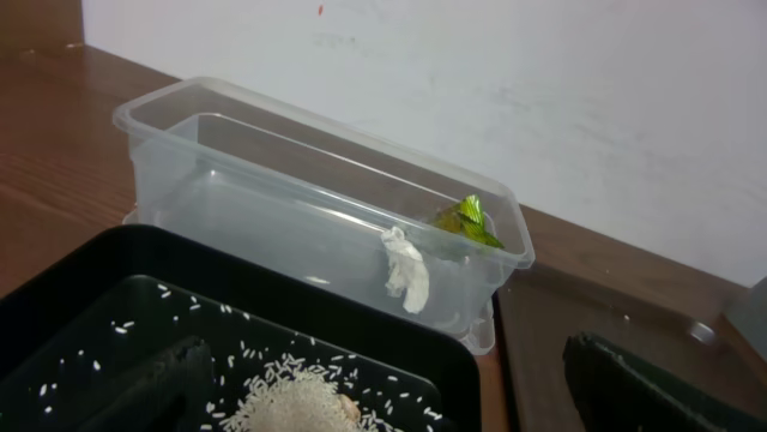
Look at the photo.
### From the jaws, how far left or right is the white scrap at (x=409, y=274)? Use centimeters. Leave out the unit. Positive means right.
1.7

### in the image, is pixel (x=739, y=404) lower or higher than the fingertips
lower

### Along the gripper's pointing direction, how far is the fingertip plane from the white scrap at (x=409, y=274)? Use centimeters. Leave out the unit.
17.7

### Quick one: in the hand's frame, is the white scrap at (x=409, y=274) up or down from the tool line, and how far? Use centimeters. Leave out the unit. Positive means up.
-9.7

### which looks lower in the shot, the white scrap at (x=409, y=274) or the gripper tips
the gripper tips

